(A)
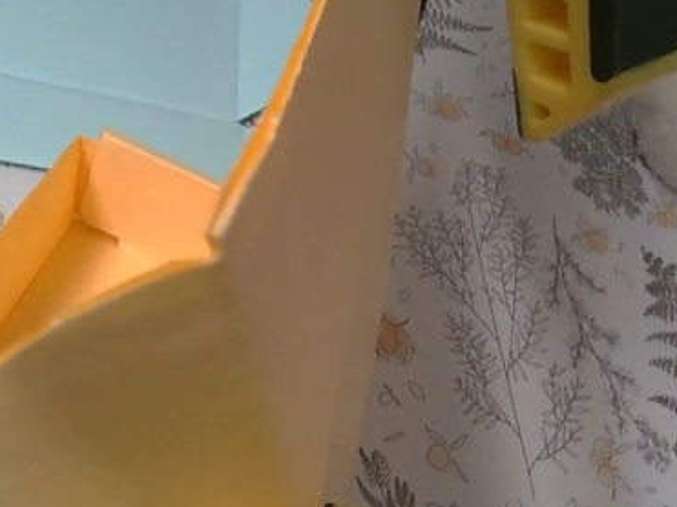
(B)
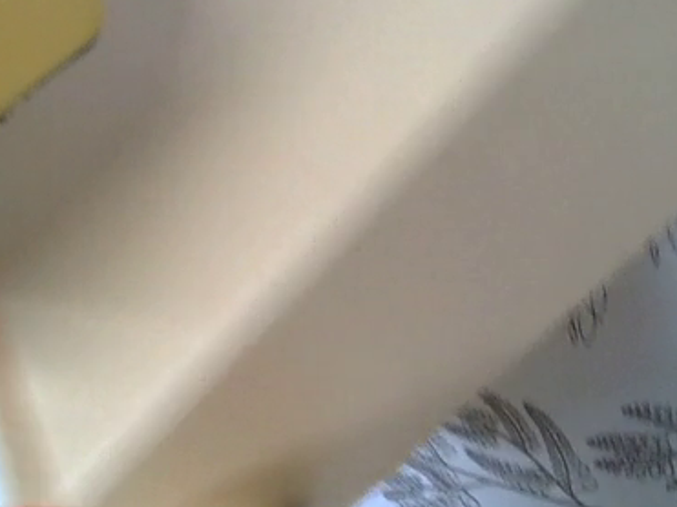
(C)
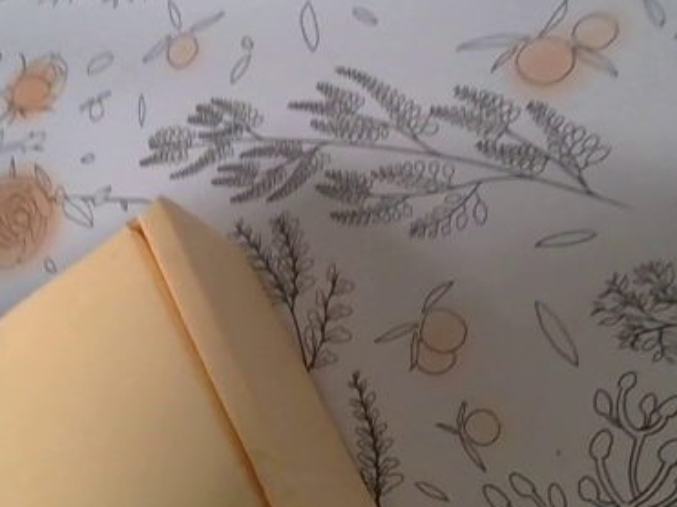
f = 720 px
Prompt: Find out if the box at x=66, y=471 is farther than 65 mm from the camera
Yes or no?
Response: Yes

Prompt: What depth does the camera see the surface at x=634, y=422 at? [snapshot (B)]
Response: Around 117 mm

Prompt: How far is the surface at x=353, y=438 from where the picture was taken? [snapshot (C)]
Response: Around 146 mm

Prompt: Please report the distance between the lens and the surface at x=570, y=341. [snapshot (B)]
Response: Around 125 mm

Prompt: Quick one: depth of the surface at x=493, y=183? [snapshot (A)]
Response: Around 343 mm

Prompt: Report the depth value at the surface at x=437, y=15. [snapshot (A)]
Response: Around 389 mm

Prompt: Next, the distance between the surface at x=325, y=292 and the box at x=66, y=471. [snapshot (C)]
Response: Around 65 mm

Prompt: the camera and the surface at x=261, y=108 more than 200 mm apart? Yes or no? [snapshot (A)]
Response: Yes

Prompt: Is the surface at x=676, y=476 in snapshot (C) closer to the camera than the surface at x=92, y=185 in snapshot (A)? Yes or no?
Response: Yes

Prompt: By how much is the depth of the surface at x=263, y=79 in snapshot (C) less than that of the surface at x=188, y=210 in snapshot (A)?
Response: 56 mm

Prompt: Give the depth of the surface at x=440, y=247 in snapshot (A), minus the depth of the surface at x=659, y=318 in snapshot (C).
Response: 176 mm

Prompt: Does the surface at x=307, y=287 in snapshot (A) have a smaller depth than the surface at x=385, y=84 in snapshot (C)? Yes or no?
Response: Yes

